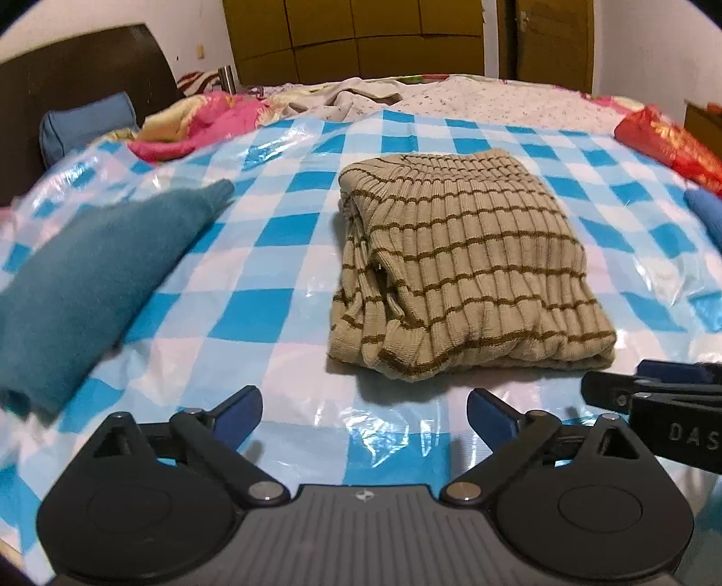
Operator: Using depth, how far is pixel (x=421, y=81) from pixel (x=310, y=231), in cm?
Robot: 92.6 centimeters
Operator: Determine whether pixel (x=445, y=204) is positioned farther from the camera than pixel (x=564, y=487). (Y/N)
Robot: Y
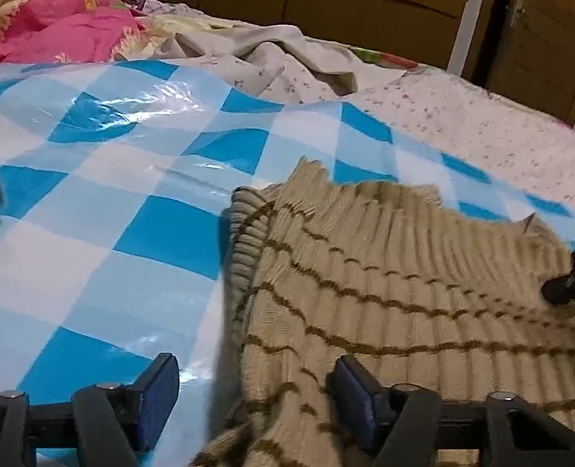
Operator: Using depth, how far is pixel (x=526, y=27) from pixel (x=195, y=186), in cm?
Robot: 260.1 centimeters
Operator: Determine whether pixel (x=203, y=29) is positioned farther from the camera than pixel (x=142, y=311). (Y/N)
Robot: Y
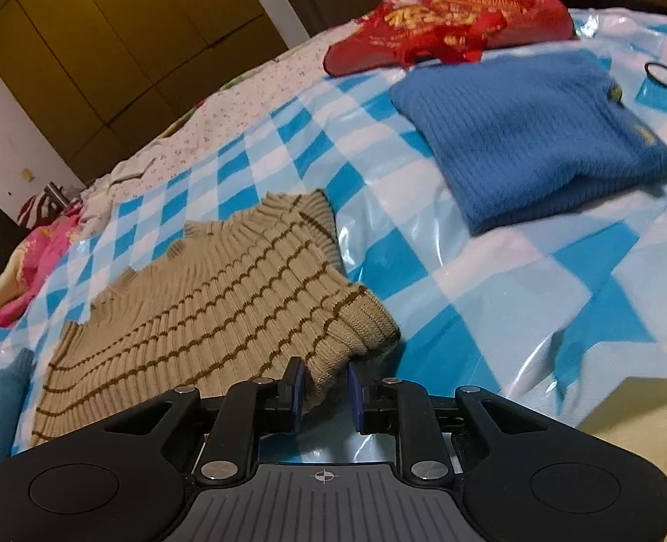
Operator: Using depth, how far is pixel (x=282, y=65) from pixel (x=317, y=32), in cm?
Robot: 183.3 centimeters
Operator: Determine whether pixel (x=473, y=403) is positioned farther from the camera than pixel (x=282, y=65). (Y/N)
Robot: N
